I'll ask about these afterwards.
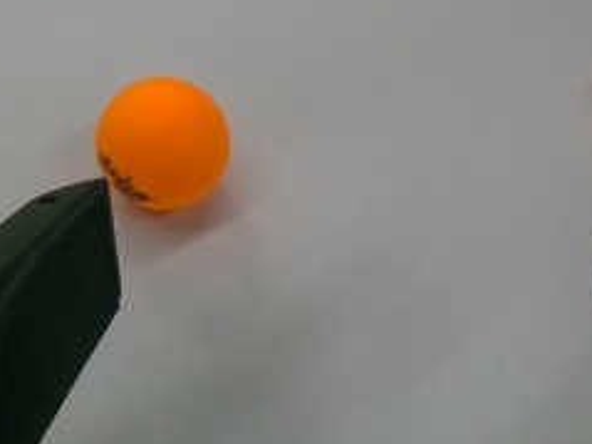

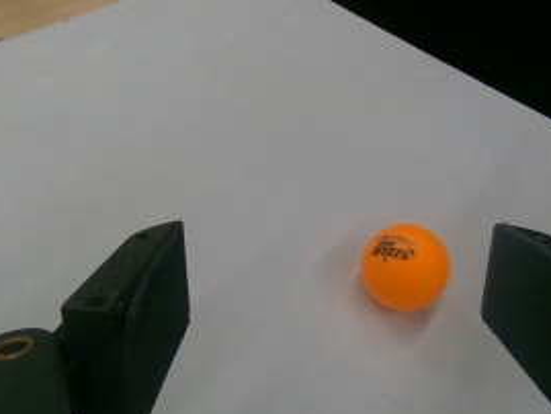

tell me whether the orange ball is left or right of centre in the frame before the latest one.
left

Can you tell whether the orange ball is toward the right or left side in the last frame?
right

